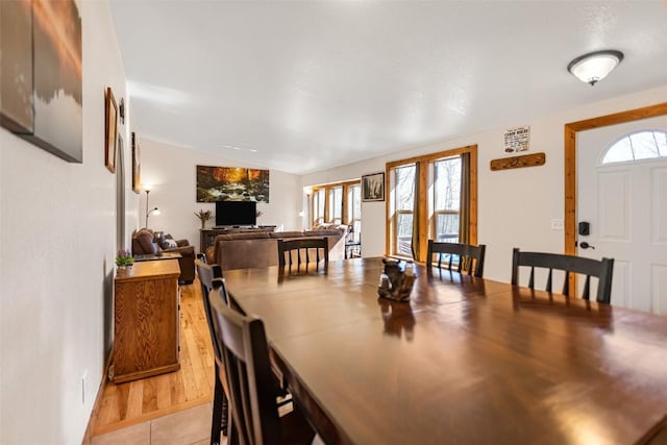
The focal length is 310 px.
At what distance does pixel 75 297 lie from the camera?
1402 millimetres

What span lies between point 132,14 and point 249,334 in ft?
9.52

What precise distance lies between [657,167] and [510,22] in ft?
6.18

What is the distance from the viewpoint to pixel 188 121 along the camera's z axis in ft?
16.9

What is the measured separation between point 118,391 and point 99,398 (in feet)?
0.60

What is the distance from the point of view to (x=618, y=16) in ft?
6.04

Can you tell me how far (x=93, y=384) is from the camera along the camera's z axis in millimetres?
1758

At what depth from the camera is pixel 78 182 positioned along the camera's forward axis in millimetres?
1462

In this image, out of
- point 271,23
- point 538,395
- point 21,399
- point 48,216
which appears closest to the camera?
point 538,395

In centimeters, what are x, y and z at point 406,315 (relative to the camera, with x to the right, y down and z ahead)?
(28, 35, 119)

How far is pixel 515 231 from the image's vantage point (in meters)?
3.63

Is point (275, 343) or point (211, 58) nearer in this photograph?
point (275, 343)

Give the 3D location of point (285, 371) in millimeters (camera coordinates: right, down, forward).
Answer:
(-129, 397, 829)

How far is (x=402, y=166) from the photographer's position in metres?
5.31

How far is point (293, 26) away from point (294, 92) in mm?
1180

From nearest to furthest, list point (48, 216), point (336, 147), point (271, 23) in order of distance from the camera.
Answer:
point (48, 216) < point (271, 23) < point (336, 147)

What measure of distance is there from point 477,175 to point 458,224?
0.78 metres

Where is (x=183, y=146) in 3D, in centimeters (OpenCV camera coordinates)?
(-346, -176, 719)

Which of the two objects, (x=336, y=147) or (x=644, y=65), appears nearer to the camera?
(x=644, y=65)

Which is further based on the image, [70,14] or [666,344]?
[70,14]

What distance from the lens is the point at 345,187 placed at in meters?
7.30

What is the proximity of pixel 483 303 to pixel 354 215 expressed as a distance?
5922mm

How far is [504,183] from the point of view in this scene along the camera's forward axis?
12.3ft
